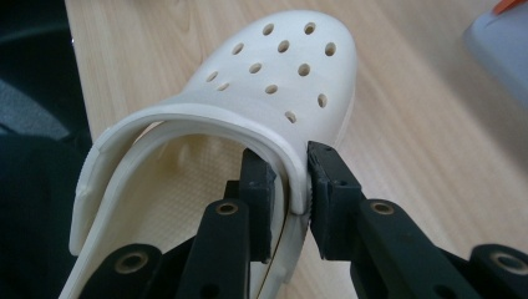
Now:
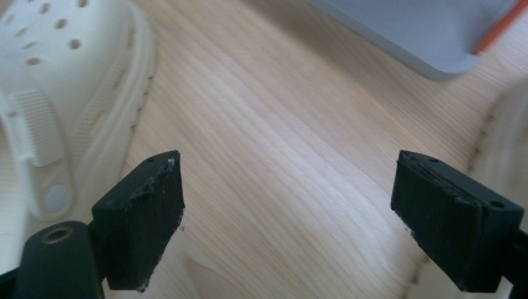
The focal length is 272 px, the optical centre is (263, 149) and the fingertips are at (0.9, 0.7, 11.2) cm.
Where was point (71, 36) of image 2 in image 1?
[320, 90]
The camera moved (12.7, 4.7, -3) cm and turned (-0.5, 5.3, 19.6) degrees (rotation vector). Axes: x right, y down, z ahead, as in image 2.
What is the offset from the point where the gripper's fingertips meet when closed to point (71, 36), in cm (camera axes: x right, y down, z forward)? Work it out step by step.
In image 1: (320, 90)
Lens distortion: small
With the camera's turn undone = (320, 90) rotated by (0.5, -5.3, -19.6) degrees = (272, 77)
Parallax in x = 272 - 71 = 201 px
Pixels from centre = 272 - 263 = 9 px
Depth = (focal length × move right - pixels from centre × move ahead) / parallax = (272 × 12.7 - 9 × (-3)) / 201 = (3454.4 - (-27)) / 201 = 3481.4 / 201 = 17.3 cm
Right of the camera ≈ -12.4 cm
Down from the camera ≈ -7.2 cm
Offset = (right, down, depth) - fingertips = (-12.4, -7.2, 17.3) - (0.9, 0.7, 11.2) = (-13.3, -7.9, 6.1) cm
Between the fingers? no
